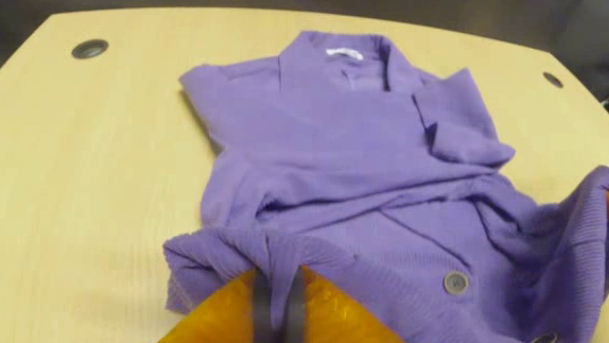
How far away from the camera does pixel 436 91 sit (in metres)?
0.40

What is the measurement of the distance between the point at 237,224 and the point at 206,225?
0.087 feet

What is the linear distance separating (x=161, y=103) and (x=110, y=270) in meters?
0.23

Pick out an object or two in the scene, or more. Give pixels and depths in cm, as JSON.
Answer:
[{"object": "pale wooden counter", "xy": [22, 189], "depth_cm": 26.4}, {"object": "purple buttoned cardigan", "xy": [341, 157], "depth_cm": 31.3}]

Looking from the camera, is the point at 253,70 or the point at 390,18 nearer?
the point at 253,70

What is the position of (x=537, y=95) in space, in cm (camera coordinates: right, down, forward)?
(46.3, -15.1, 53.8)

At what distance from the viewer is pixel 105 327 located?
0.21 metres

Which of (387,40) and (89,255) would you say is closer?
(89,255)

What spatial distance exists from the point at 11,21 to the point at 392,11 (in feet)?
2.93

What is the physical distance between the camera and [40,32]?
1.482ft

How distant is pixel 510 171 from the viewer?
0.39 m

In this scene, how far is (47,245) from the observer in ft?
0.78

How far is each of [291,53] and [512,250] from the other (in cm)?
38.4

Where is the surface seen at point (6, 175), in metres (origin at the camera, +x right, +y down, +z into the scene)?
(-0.326, 0.019, 0.269)

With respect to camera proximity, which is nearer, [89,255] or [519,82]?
[89,255]

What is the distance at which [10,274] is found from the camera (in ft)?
0.68

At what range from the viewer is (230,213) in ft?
0.87

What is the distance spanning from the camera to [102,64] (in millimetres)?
412
